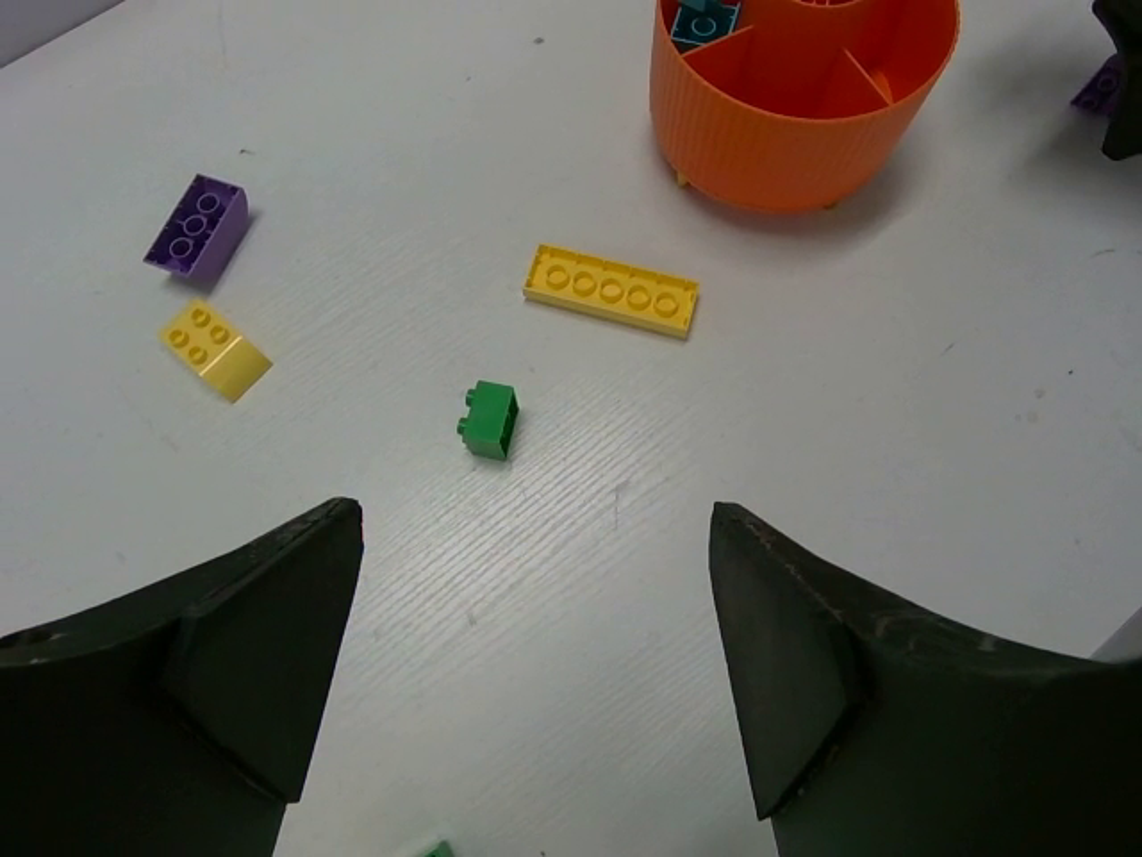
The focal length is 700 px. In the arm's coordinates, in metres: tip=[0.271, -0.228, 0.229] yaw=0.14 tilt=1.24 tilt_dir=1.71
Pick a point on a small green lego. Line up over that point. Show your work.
Small green lego: at (486, 429)
Spot straight below the gripper: (554, 618)
Offset right in the image ≈ -0.034 m
Offset up in the image ≈ 0.090 m
Image right, in the arm's axes = (cos(yaw), sin(yaw)) = (cos(0.14), sin(0.14)) = (0.990, 0.140)
Image up, in the arm's axes = (-sin(yaw), cos(yaw)) = (-0.140, 0.990)
Move = offset right × image right + offset up × image up = -0.034 × (0.990, 0.140) + 0.090 × (-0.140, 0.990) = (-0.046, 0.084) m
Goal = tip + move = (0.271, -0.228) + (-0.046, 0.084) = (0.225, -0.144) m
Length of the move = √((-0.046)² + 0.084²) = 0.096 m
Lined up already (within 0.02 m)? 0.096 ≥ 0.02, so no
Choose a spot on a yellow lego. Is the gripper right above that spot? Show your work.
Yellow lego: at (645, 299)
Spot straight below the gripper: (554, 618)
Offset right in the image ≈ 0.052 m
Offset up in the image ≈ 0.174 m
Image right, in the arm's axes = (cos(yaw), sin(yaw)) = (cos(0.14), sin(0.14)) = (0.990, 0.140)
Image up, in the arm's axes = (-sin(yaw), cos(yaw)) = (-0.140, 0.990)
Move = offset right × image right + offset up × image up = 0.052 × (0.990, 0.140) + 0.174 × (-0.140, 0.990) = (0.027, 0.180) m
Goal = tip + move = (0.271, -0.228) + (0.027, 0.180) = (0.298, -0.048) m
Length of the move = √(0.027² + 0.180²) = 0.182 m
Lined up (within 0.02 m)? 0.182 ≥ 0.02, so no
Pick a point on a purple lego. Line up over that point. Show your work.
Purple lego: at (204, 231)
Spot straight below the gripper: (554, 618)
Offset right in the image ≈ -0.204 m
Offset up in the image ≈ 0.217 m
Image right, in the arm's axes = (cos(yaw), sin(yaw)) = (cos(0.14), sin(0.14)) = (0.990, 0.140)
Image up, in the arm's axes = (-sin(yaw), cos(yaw)) = (-0.140, 0.990)
Move = offset right × image right + offset up × image up = -0.204 × (0.990, 0.140) + 0.217 × (-0.140, 0.990) = (-0.232, 0.186) m
Goal = tip + move = (0.271, -0.228) + (-0.232, 0.186) = (0.039, -0.042) m
Length of the move = √((-0.232)² + 0.186²) = 0.297 m
Lined up already (within 0.02 m)? 0.297 ≥ 0.02, so no
